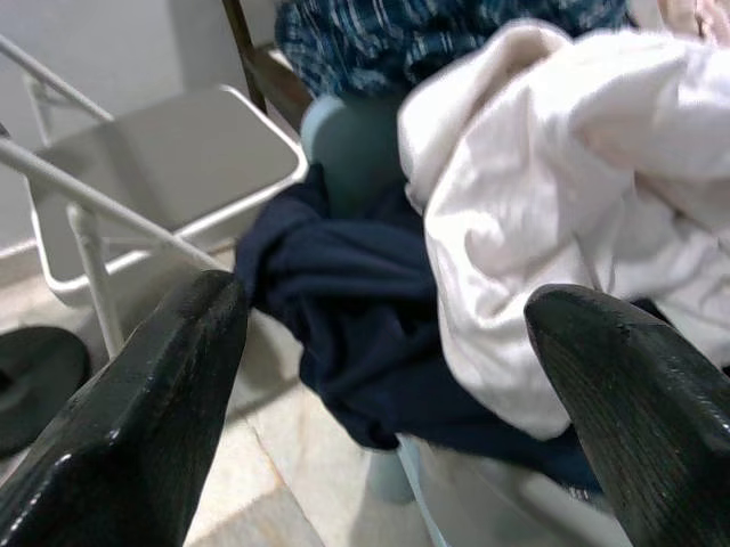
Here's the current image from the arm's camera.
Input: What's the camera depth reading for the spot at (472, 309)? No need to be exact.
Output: About 183 mm.
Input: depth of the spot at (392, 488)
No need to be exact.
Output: About 746 mm.
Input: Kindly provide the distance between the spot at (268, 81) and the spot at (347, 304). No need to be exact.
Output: About 796 mm.
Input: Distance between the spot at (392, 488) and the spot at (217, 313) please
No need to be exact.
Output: About 747 mm.
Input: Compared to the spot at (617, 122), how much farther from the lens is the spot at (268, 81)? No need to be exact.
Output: About 710 mm.
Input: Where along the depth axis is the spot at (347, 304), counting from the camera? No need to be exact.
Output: About 239 mm.
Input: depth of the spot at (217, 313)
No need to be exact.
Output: About 80 mm.
